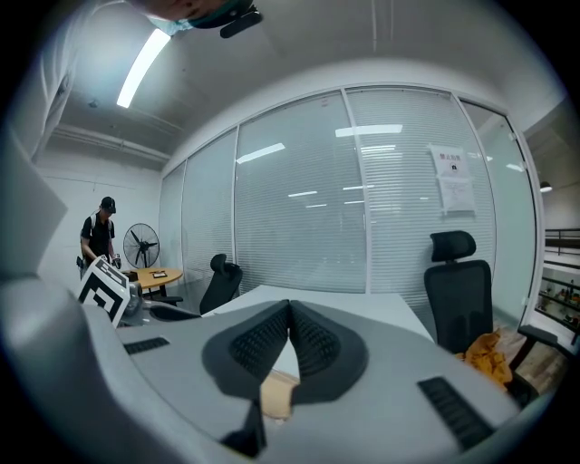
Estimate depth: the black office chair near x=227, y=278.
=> 39.3 in
